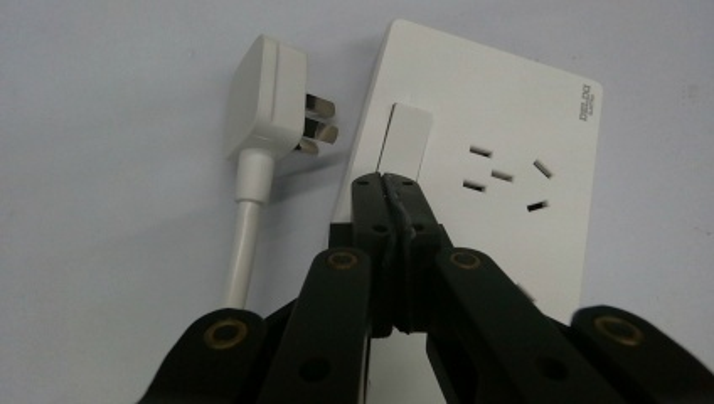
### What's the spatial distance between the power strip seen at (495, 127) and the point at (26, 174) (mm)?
I'd say 170mm.

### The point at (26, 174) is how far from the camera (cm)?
13.1cm or so.

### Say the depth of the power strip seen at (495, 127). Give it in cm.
Around 13.0cm.

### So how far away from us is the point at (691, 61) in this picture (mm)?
178mm or so.

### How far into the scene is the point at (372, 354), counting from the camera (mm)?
About 94mm from the camera.

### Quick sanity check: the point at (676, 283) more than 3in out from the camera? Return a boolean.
true

